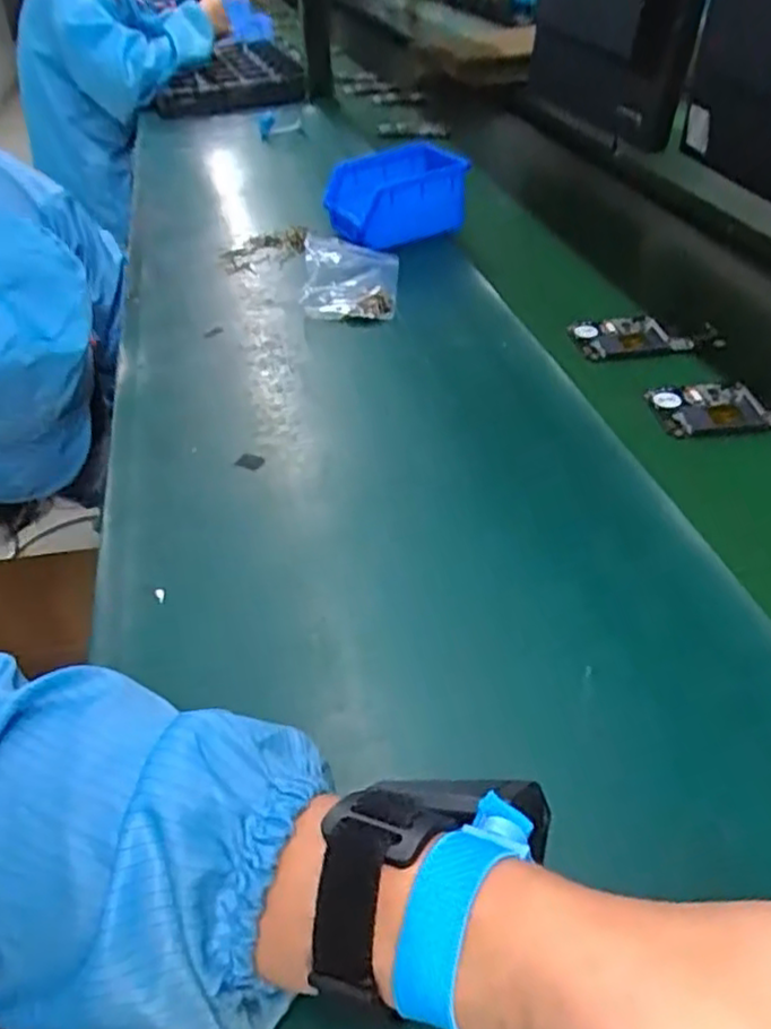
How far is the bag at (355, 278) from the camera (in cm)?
74.5
